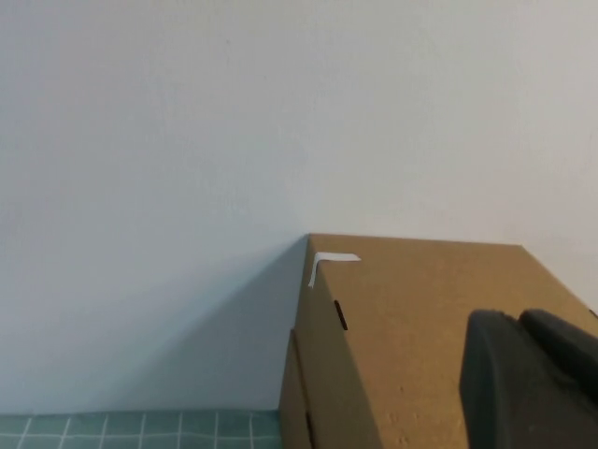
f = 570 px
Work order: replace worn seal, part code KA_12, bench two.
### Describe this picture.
A brown cardboard box stands in front of a pale wall, with a dark gripper reaching in from the right and a green surface at the lower left.

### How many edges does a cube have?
A cube has twelve edges.

### Of the surface at (339, 63) and the surface at (35, 366), which is a longer way from the camera?
surface at (35, 366)

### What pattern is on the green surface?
A grid of pale lines

### What is the distance between the camera and the surface at (39, 29) in cm? Number only.
51

### depth of the surface at (442, 224)
In cm, please. Number only.
67

### Checking: how far is the pale wall located at (186, 139) from my camera right now in cm? Number only.
58

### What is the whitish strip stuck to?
The whitish strip is on the top edge of the brown cardboard box.

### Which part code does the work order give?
The work order gives part code KA_12.

